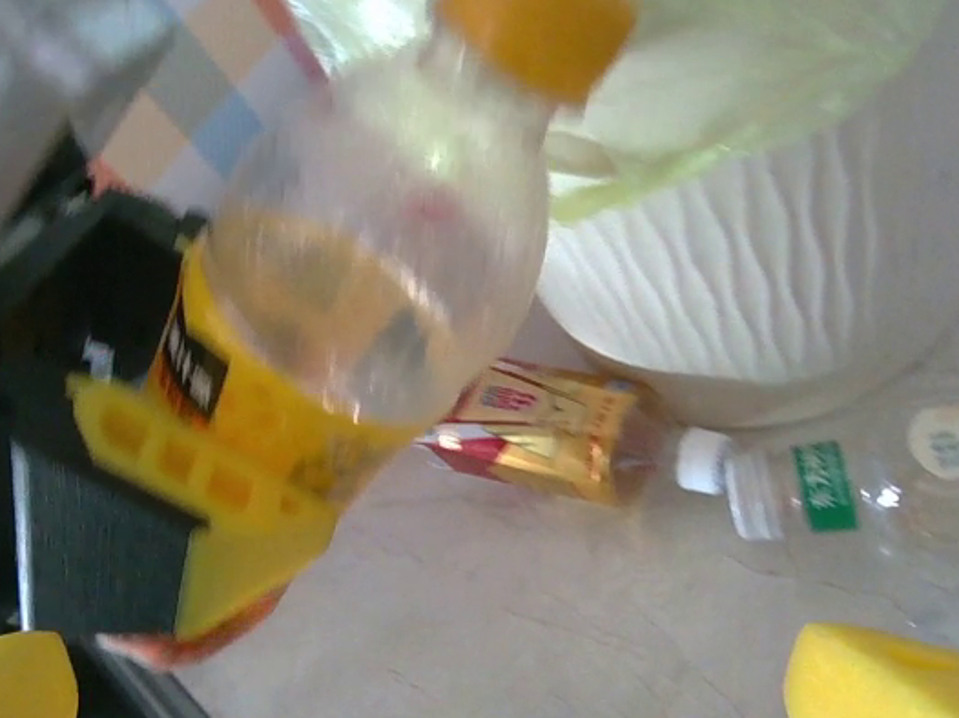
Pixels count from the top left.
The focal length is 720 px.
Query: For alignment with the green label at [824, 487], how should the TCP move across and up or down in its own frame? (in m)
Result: right 0.171 metres; down 0.095 metres
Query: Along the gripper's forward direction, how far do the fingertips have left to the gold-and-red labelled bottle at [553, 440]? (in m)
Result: 0.250 metres
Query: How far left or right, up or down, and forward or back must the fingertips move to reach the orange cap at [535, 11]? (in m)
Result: right 0.016 metres; up 0.077 metres; forward 0.051 metres
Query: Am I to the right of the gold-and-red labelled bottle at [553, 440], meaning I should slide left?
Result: no
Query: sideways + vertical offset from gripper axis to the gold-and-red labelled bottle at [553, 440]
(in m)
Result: right 0.067 metres; down 0.109 metres
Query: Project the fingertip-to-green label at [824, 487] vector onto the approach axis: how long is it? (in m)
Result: 0.187 metres
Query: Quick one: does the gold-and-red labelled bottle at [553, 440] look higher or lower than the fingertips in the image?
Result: higher
